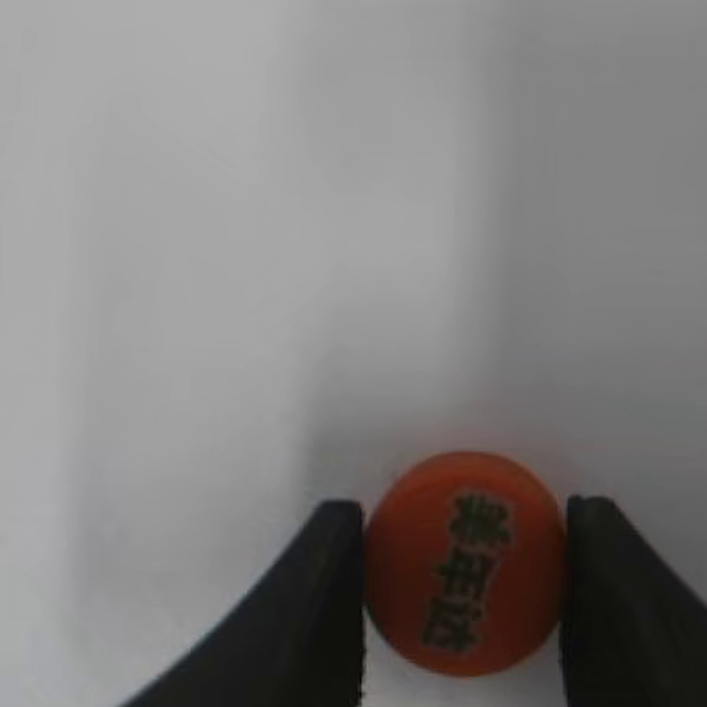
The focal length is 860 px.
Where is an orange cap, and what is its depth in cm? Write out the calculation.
Location: (466, 545)
Endpoints: (465, 452), (465, 676)
Size in pixels = 676 - 452 = 224 px
Actual size ~ 3.0 cm
Depth = focal length * actual size / size in pixels = 860 * 3.0 / 224 = 11.5 cm
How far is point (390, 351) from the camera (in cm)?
11.1
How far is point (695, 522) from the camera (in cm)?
11.1
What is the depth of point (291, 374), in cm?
11.3
